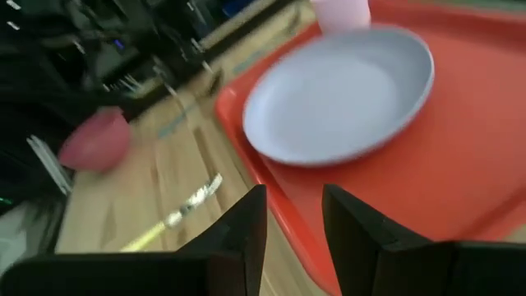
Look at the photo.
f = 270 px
Which direction in the camera image, left or right, would you advise sending the gripper so it ends up farther from the pale pink plastic mug seen at (342, 15)?

left

To get the tray seen at (442, 179) centred in the shot as soon as possible, should the camera turn right or left?

right

